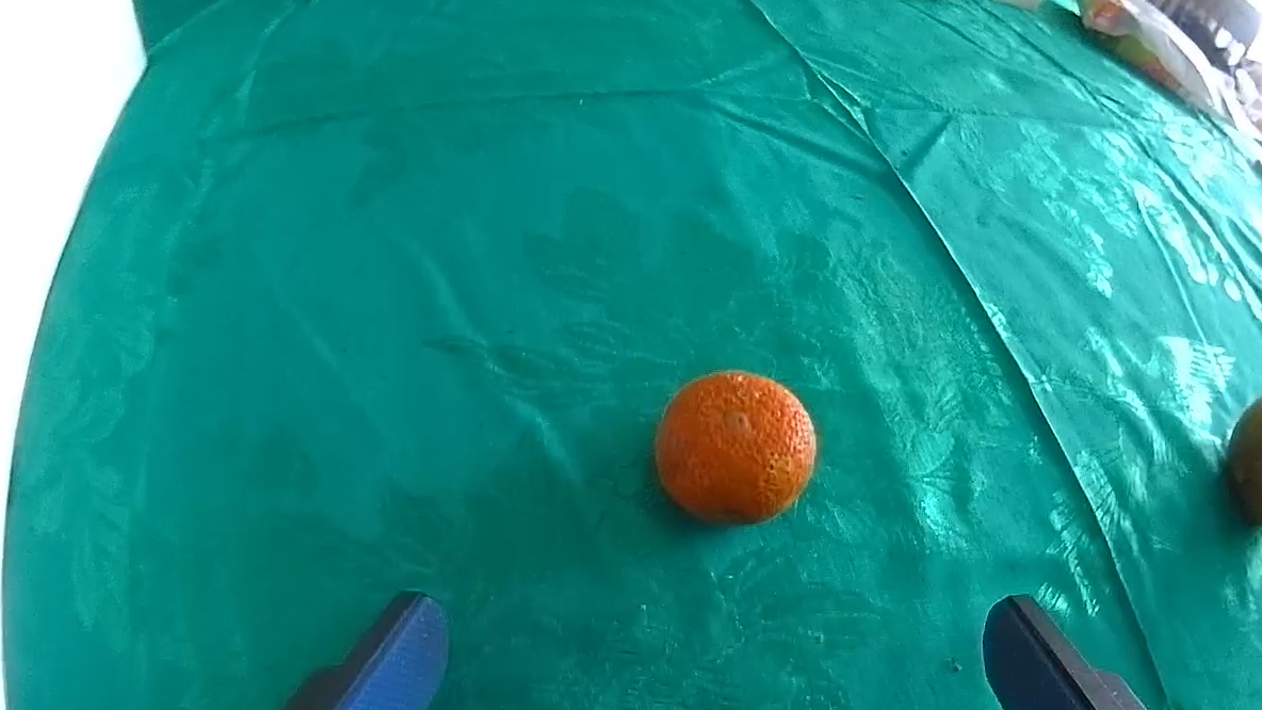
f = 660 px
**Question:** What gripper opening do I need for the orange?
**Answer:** 32 mm

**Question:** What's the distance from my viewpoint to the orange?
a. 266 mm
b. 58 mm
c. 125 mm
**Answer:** c

